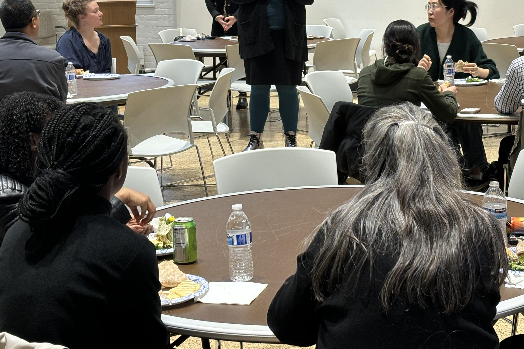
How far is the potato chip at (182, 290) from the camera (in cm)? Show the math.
Edges: (167, 297), (199, 283)
Actual span ≈ 9.3 cm
Span in the image = √((199 - 167)² + (297 - 283)²) = 35 px
Focal length ≈ 710 px
Distance = focal length × actual span / span in the image = 710 × 9.3 / 35 = 188.7 cm
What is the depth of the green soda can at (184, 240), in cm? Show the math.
Edges: (184, 216), (185, 264)
Actual span ≈ 13.9 cm
Span in the image = √((185 - 184)² + (264 - 216)²) = 48 px
Distance = focal length × actual span / span in the image = 710 × 13.9 / 48 = 205.6 cm
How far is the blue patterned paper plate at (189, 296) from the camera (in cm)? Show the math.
Edges: (159, 295), (208, 283)
Actual span ≈ 13.3 cm
Span in the image = √((208 - 159)² + (295 - 283)²) = 50 px
Distance = focal length × actual span / span in the image = 710 × 13.3 / 50 = 188.9 cm
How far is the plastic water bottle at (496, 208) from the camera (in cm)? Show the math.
Edges: (492, 181), (505, 244)
Actual span ≈ 20.9 cm
Span in the image = √((505 - 492)² + (244 - 181)²) = 64 px
Distance = focal length × actual span / span in the image = 710 × 20.9 / 64 = 231.9 cm
